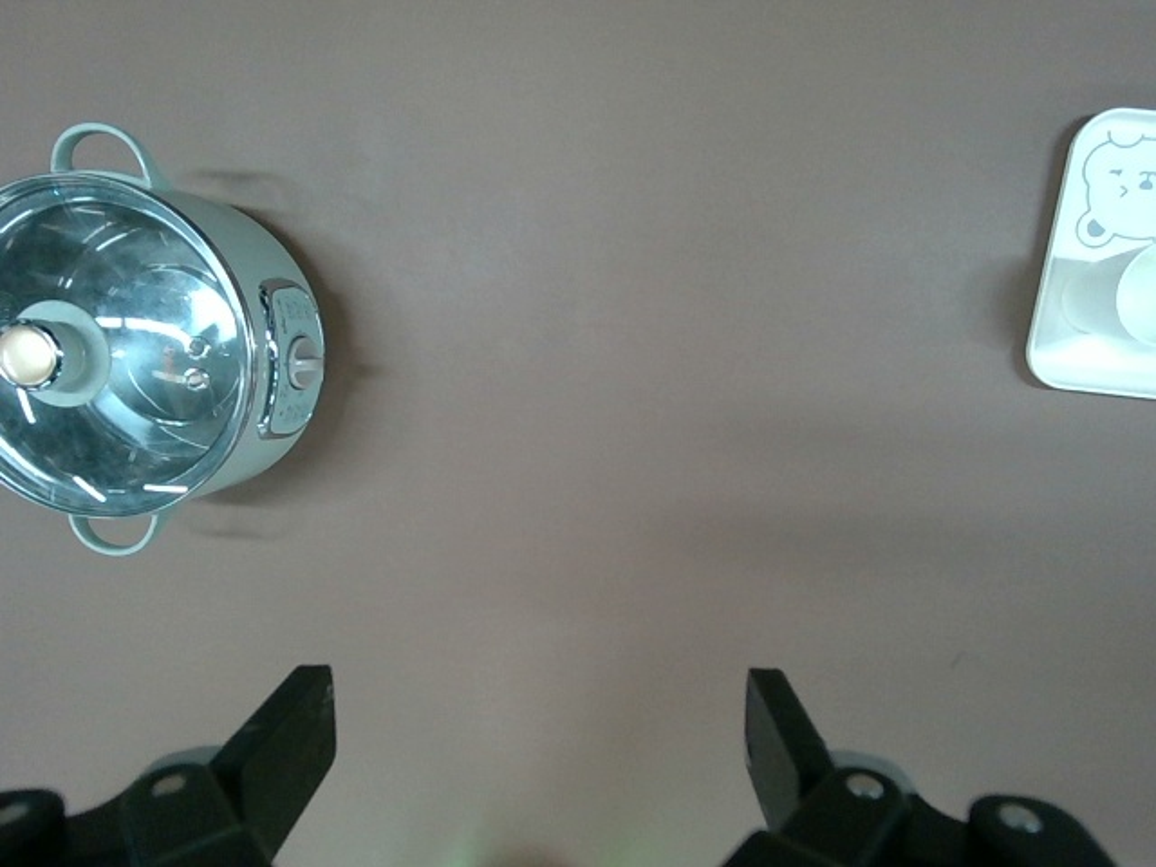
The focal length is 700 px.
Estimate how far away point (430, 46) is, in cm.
57.1
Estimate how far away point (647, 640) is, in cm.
64.4
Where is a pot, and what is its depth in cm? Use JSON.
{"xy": [163, 344], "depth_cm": 55.2}
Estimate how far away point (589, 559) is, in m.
0.64
